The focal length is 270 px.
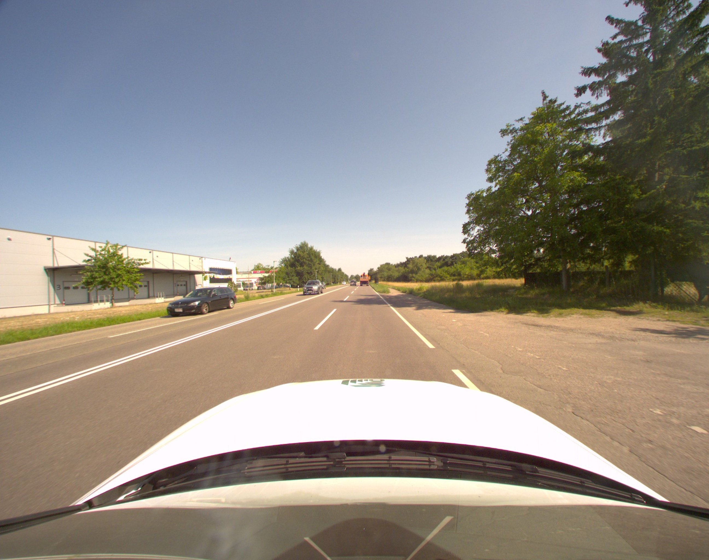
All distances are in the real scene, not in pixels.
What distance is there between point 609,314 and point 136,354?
48.0 ft

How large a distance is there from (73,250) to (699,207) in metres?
56.1

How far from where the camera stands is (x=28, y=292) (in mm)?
29844

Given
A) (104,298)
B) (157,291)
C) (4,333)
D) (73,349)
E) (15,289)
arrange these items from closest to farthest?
(73,349) < (4,333) < (15,289) < (104,298) < (157,291)

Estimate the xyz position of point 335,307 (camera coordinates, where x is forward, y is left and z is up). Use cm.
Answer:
(1535, 139, -166)

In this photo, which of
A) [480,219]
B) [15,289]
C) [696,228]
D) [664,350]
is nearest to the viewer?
[664,350]

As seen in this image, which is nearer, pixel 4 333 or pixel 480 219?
pixel 4 333

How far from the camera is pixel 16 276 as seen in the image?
28.9 m

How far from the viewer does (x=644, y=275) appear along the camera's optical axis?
13366 mm

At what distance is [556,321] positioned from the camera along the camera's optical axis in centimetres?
945

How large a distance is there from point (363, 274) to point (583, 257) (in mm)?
60998

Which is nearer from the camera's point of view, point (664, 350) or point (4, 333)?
point (664, 350)

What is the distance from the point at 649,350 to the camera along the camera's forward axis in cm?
583

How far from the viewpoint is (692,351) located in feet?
18.3

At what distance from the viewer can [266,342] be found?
6.72 meters

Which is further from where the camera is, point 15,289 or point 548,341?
point 15,289

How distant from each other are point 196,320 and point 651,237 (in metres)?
19.5

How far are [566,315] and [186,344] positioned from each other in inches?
501

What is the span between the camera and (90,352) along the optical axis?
6226 millimetres

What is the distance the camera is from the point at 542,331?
8029 millimetres

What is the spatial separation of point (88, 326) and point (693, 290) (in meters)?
26.1

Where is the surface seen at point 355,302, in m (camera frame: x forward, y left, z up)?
(18.42, 0.28, -1.67)

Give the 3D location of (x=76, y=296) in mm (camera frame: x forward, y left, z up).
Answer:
(35063, 37343, -2364)
